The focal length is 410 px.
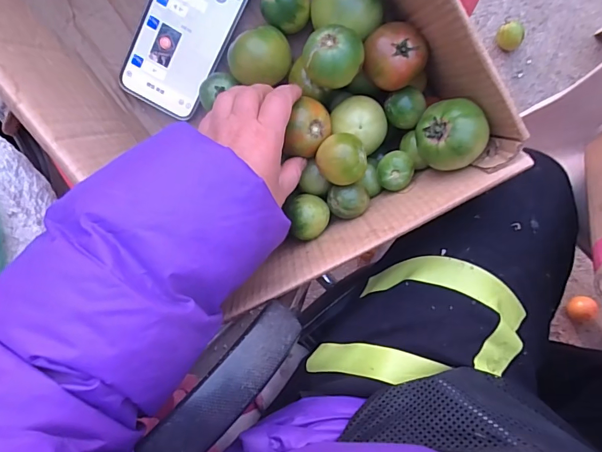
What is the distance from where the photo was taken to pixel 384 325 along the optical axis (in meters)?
0.371

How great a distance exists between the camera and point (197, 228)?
258 millimetres

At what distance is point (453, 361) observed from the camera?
0.352 meters

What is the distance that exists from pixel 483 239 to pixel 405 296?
0.293ft

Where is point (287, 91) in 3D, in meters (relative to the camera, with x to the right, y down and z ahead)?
(-0.010, -0.107, 0.328)

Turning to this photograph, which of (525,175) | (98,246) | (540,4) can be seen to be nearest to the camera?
(98,246)

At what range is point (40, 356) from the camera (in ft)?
0.754

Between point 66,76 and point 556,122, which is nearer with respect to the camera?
point 66,76

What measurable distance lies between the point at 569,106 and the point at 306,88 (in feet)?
0.912

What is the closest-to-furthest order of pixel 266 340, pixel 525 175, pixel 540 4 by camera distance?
1. pixel 266 340
2. pixel 525 175
3. pixel 540 4

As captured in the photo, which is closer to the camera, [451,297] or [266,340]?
[266,340]

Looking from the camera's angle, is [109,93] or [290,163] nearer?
[290,163]

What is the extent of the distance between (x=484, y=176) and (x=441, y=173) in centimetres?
4.3

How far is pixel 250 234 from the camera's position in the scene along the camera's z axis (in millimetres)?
278

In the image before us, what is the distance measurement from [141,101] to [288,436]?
34.9cm

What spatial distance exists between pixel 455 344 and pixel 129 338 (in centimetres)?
26.1

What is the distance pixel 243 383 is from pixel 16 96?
263mm

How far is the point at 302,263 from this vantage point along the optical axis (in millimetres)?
354

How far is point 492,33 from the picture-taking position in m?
0.858

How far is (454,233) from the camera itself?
38.6 cm

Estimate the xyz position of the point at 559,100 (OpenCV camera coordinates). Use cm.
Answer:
(27.3, -13.3, 43.8)

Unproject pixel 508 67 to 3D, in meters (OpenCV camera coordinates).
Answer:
(0.428, -0.326, 0.853)

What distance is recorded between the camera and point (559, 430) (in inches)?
11.76
